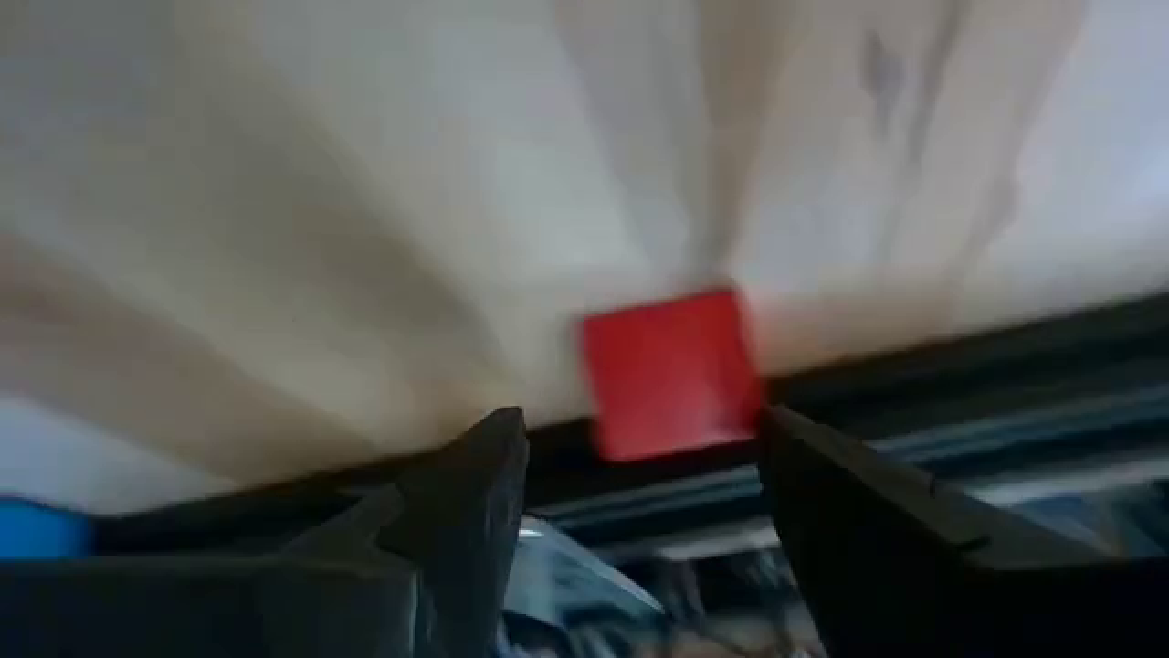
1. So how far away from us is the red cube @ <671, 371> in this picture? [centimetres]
11.2 cm.
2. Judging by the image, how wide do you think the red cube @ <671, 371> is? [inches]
1.2 in.
